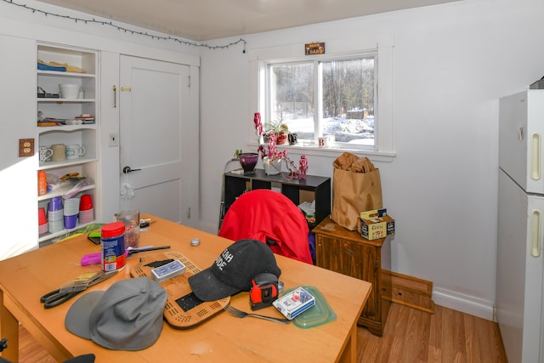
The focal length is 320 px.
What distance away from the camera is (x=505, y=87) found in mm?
2215

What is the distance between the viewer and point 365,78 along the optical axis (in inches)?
111

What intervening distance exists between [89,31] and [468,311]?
378 cm

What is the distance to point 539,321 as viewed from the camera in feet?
4.81

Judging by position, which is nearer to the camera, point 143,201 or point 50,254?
point 50,254

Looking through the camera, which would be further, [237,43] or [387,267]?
[237,43]

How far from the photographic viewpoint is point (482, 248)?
240 centimetres

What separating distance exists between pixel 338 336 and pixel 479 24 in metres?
2.36

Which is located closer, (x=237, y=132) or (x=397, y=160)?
(x=397, y=160)

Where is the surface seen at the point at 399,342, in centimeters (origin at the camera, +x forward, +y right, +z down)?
(219, 87, 109)

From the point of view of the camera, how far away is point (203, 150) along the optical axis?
3.81 metres

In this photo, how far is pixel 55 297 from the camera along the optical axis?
1.14m

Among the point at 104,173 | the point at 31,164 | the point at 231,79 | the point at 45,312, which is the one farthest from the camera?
the point at 231,79

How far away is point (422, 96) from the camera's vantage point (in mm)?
2488

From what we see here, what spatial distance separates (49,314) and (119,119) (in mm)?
2283

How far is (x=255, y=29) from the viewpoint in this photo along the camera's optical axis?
3.11m

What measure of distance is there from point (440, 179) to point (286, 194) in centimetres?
123

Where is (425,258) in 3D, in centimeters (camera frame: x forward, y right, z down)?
(262, 124, 62)

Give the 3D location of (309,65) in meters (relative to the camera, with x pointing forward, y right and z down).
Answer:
(3.11, 0.36, -1.11)

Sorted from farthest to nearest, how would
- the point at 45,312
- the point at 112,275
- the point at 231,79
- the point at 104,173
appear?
1. the point at 231,79
2. the point at 104,173
3. the point at 112,275
4. the point at 45,312

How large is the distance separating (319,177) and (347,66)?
1026 millimetres

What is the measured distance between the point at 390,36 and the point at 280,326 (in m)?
2.39

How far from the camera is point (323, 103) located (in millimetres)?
3076
